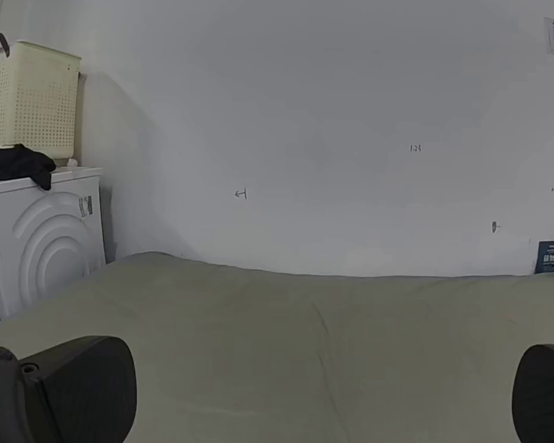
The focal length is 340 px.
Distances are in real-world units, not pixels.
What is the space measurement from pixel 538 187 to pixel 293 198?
3.164 feet

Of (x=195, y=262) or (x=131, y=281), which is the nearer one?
(x=131, y=281)

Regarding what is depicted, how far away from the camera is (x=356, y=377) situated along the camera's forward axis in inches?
23.86

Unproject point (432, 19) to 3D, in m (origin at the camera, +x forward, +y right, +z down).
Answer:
(0.995, 0.558, -0.742)

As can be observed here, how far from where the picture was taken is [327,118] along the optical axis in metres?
1.156

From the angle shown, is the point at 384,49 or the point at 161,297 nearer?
the point at 161,297

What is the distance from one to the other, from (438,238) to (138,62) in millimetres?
1421

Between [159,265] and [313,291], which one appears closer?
[313,291]

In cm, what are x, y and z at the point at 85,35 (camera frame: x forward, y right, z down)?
(131.3, -96.7, -85.4)

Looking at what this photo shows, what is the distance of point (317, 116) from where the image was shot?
1.163 metres

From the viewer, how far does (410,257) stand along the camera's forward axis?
46.84 inches

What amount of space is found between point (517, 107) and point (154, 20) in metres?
1.526

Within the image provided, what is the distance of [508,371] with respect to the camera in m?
0.544

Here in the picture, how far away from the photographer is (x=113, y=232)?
145.3 centimetres

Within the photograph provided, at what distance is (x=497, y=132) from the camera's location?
102.8 centimetres

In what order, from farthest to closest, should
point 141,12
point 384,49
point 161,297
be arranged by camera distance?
point 141,12 > point 384,49 > point 161,297

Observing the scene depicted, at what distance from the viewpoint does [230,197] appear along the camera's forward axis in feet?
4.243

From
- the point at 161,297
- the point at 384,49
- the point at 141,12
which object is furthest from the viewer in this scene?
the point at 141,12

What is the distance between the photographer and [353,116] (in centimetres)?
113.6

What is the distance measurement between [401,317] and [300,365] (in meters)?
0.338

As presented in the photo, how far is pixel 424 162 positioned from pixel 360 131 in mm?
260

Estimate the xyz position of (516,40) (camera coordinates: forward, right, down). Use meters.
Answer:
(0.931, 0.899, -0.684)

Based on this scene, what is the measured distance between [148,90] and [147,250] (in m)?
0.678
